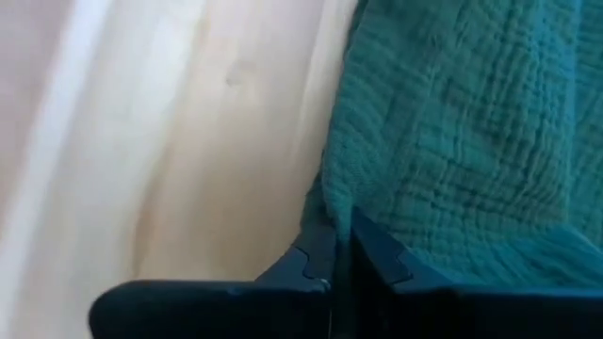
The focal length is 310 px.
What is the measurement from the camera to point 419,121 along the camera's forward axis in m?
0.12

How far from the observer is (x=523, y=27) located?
131 millimetres

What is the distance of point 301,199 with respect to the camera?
0.399ft

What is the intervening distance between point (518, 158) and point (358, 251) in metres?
0.10

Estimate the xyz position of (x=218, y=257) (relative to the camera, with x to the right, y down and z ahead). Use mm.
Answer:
(-32, 31, 113)

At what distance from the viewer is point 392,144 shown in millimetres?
120

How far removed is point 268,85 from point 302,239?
0.228 feet

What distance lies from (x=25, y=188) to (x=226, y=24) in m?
0.09

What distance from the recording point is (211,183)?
0.12 metres

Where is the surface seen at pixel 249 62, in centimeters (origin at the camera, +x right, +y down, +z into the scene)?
(-2.2, -4.4, 12.2)

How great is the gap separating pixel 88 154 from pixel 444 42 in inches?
5.68

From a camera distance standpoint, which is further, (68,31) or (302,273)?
(68,31)

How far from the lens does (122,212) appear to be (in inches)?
4.26

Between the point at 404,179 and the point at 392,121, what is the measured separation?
0.077 feet

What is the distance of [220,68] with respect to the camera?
0.393 ft

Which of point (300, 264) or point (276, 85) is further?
point (276, 85)

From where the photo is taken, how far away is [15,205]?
10.1cm

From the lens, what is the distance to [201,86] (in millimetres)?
118

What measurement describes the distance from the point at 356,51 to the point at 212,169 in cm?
7.3

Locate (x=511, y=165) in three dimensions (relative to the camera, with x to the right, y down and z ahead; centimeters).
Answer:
(8.9, -0.3, 13.0)

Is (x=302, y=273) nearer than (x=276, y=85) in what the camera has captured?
Yes
